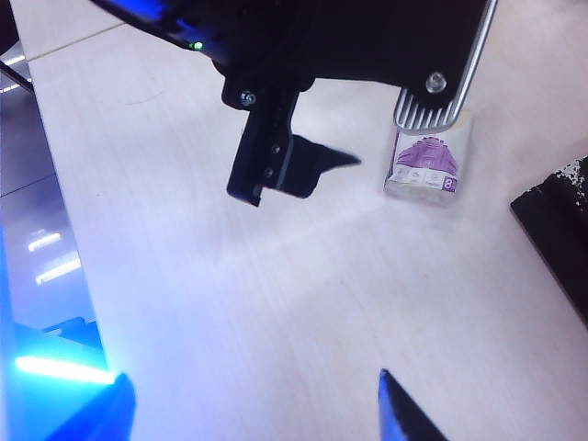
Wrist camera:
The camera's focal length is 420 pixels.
- Which way is the packet at (424,165) from the fingertips, left or right, and how far, in m?
= right by 0.097
- Depth reading at the packet at (424,165), in m? Just the number.
= 0.312
